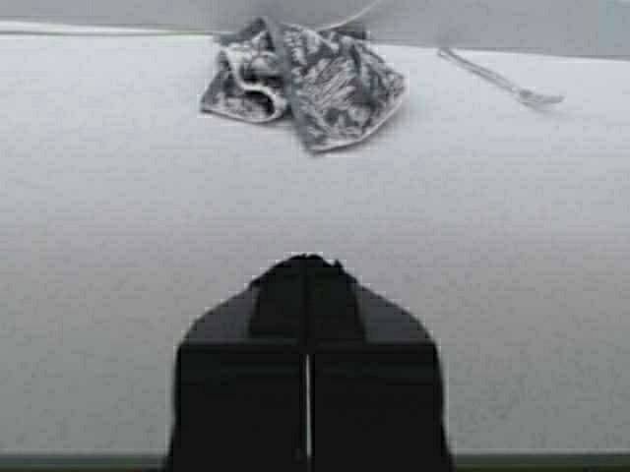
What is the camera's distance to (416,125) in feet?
2.552

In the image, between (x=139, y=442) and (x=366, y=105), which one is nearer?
(x=139, y=442)

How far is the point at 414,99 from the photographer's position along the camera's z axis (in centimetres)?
80.7

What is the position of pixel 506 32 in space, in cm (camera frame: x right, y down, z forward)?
(25.2, -29.2, 86.7)

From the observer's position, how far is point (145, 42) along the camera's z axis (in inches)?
31.94

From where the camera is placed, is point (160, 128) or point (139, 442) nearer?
point (139, 442)

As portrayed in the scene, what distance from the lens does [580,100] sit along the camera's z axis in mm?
847

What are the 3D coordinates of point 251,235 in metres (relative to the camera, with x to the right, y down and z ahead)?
(-0.063, -0.018, 0.647)

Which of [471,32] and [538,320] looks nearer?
[538,320]

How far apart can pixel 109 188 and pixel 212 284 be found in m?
0.157

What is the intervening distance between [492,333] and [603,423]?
0.119 meters

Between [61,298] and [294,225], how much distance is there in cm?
22.9

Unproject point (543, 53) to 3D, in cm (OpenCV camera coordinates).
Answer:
(31.3, -27.4, 89.8)

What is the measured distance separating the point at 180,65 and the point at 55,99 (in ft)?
0.497

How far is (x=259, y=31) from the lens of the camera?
2.600 feet

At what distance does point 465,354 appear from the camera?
1.945 ft

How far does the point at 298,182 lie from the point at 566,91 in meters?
0.403

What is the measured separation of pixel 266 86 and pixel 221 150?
9.7 cm

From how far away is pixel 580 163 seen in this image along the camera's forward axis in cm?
77.1

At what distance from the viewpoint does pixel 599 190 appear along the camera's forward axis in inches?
29.44

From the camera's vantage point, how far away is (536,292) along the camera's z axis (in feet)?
2.118
